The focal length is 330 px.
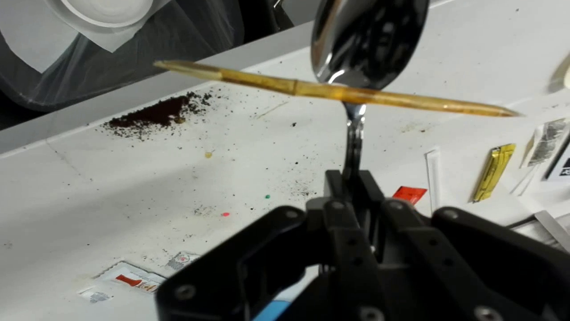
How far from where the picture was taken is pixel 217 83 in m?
0.245

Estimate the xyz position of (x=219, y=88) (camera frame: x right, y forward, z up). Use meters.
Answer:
(-0.052, 0.248, 0.056)

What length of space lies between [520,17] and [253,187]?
0.276m

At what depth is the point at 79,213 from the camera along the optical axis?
0.978ft

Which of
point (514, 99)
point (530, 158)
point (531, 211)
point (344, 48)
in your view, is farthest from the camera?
point (531, 211)

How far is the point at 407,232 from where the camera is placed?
0.101m

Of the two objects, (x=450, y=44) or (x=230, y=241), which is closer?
(x=230, y=241)

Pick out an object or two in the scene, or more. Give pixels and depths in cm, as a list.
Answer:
- metal spoon (367,45): 13.5 cm
- amber stick (330,92): 14.6 cm

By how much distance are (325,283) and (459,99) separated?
29.4 centimetres

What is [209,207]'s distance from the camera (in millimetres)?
337

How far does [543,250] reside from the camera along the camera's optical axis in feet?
0.328

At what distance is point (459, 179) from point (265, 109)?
291mm

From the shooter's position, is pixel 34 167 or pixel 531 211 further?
pixel 531 211

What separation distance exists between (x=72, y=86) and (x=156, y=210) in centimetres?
38.8

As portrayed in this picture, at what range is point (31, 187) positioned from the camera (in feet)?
0.871

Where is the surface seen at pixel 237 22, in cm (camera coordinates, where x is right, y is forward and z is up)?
(-8.3, 53.9, 23.0)

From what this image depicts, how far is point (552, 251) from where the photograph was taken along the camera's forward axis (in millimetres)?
100

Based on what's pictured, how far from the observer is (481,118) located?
0.348 m
